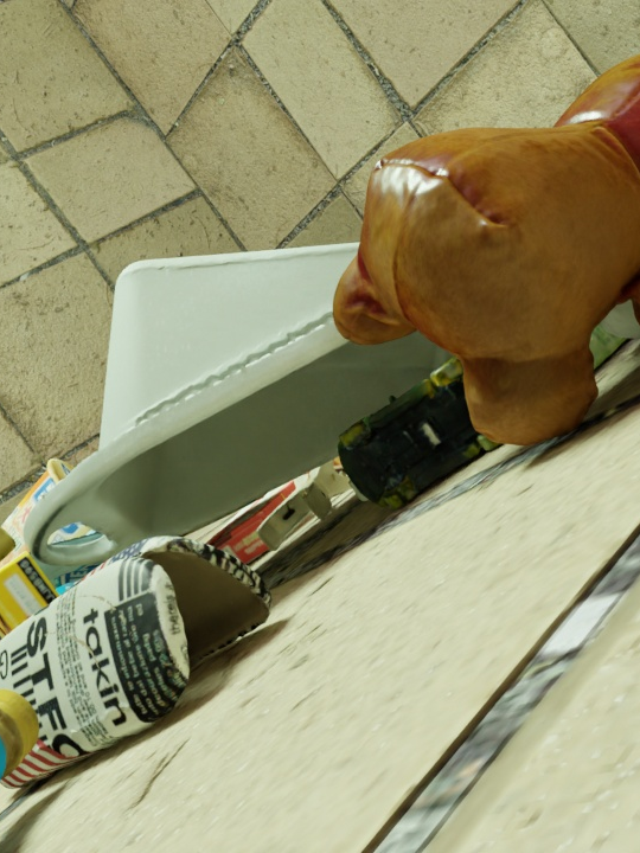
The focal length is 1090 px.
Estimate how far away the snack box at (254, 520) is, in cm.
78.6
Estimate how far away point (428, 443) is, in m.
0.466
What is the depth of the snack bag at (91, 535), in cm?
71.3
